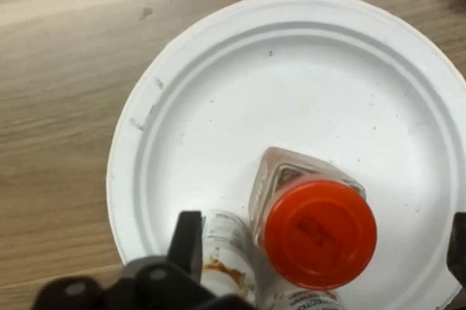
<question>Can the hand, opened 2 cm, get around the orange lid?</question>
<answer>no</answer>
<question>Find the depth of the orange lid. Roughly is fine.</question>
<answer>approx. 17 cm</answer>
<question>Depth to the plate, please. Roughly is fine.</question>
<answer>approx. 27 cm</answer>
